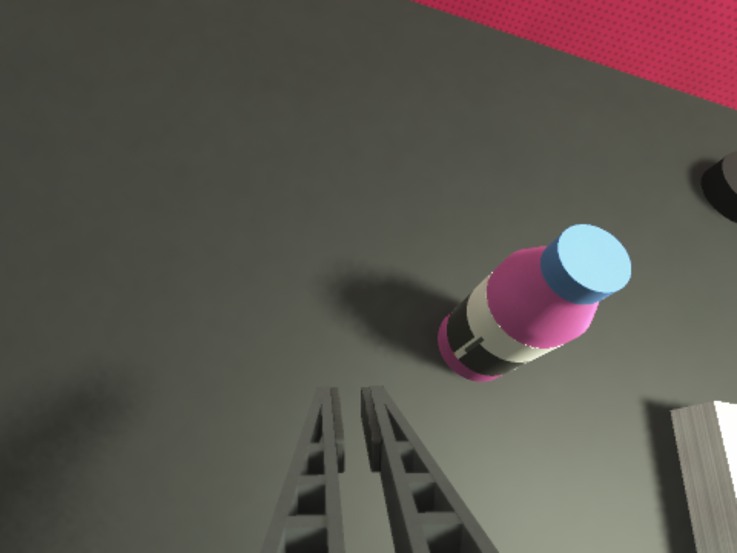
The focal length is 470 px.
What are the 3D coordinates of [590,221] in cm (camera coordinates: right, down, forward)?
(15.8, -3.9, 35.3)

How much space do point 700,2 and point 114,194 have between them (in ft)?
2.170

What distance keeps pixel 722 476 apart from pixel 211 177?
33.8cm

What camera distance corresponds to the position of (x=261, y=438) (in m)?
0.241

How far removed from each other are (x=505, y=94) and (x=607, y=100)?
92 mm

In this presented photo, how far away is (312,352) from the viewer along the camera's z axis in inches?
10.51

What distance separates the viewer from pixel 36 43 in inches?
12.61

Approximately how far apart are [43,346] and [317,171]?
0.648 feet

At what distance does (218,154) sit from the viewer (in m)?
0.312

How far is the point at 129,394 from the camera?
0.773ft

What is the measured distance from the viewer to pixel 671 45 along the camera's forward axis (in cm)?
61.5

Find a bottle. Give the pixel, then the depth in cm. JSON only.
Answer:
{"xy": [533, 303], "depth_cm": 20.4}

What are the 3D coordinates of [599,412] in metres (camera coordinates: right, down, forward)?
(0.135, 0.081, 0.290)

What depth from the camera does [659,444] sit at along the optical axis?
0.289 meters

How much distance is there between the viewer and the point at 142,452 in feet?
0.740
